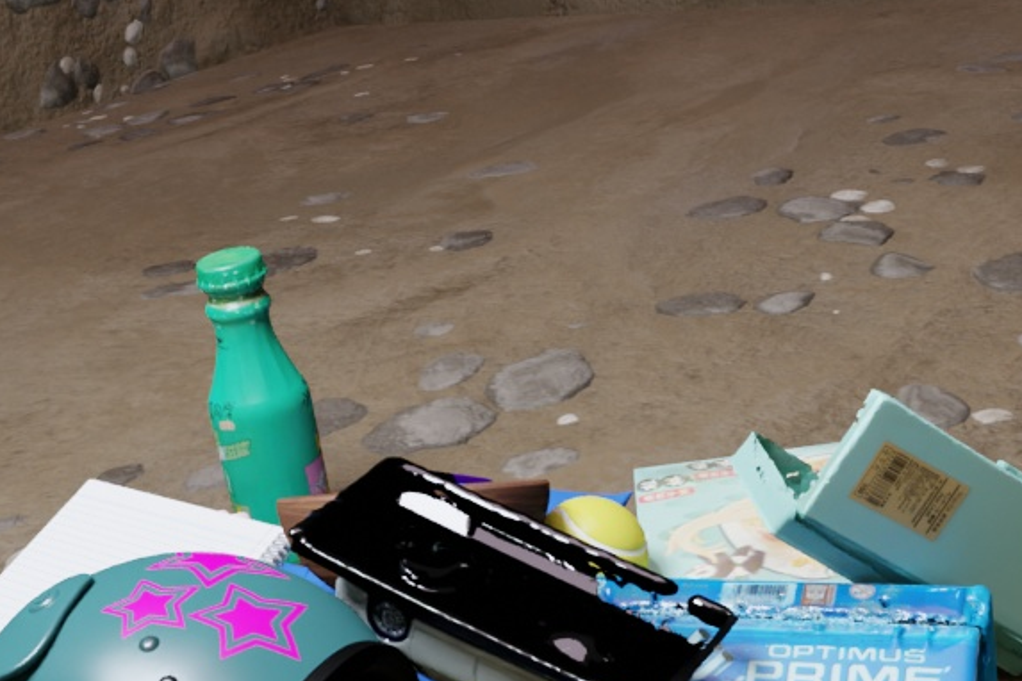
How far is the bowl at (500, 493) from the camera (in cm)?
88.3
